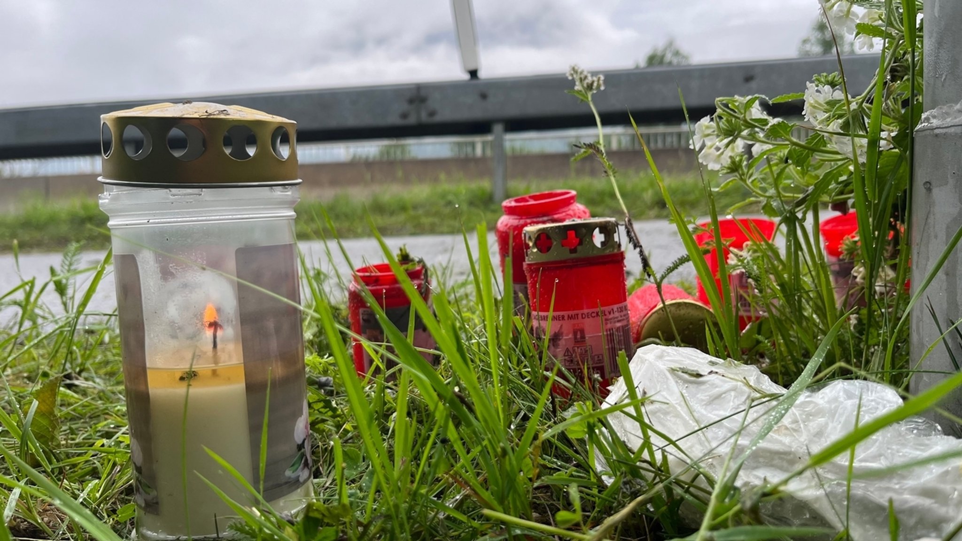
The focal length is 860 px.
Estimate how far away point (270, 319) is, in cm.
47.4
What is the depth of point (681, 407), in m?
0.462
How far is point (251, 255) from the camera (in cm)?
47.4
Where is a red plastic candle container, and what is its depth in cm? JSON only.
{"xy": [580, 297], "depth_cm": 58.6}
